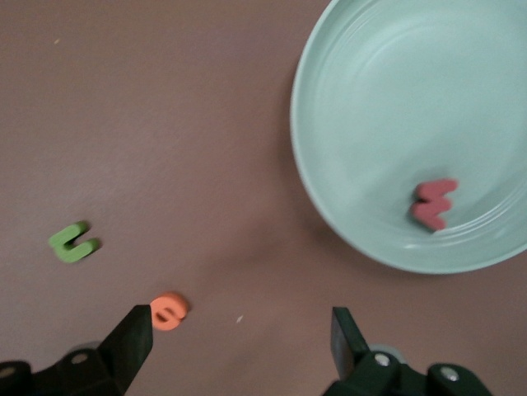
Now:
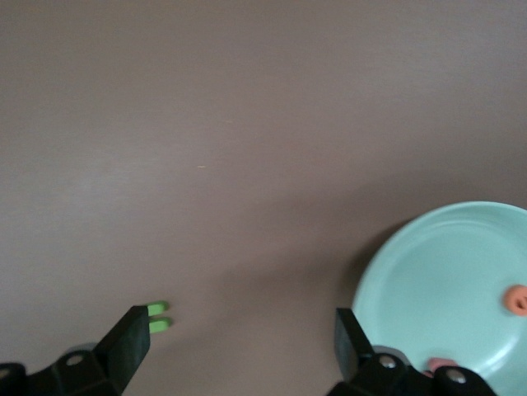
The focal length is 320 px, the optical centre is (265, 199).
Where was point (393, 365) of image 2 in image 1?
on the gripper
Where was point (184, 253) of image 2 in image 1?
[82, 157]
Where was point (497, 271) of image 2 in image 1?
[472, 47]
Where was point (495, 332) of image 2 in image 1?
[490, 128]
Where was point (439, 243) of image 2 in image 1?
[384, 35]
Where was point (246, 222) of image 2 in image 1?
[139, 93]
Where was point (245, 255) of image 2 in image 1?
[153, 134]
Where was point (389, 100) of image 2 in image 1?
out of view
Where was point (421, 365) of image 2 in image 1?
[409, 197]
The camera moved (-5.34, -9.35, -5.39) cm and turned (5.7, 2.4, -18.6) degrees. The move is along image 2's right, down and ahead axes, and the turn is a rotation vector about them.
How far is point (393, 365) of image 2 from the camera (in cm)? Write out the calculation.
Match in image 1: it moves with the camera, so can't triangulate
Depth by eye ≈ 10.2 cm
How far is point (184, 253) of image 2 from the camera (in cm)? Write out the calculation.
Match in image 1: (82, 157)
Lens distortion: small
Corrected for the turn = (82, 157) rotated by (-5.7, -2.4, 18.6) degrees = (86, 129)
Shift in y = 129 - 253 = -124 px
Pixels from centre = 129 - 199 = -70 px
Depth = (focal length · move down - pixels from centre · move ahead) / shift = (320 · (-9.35) - (-70) · (-5.39)) / (-124) = (-2992 - 377.3) / (-124) = -3369.3 / (-124) = 27.2 cm
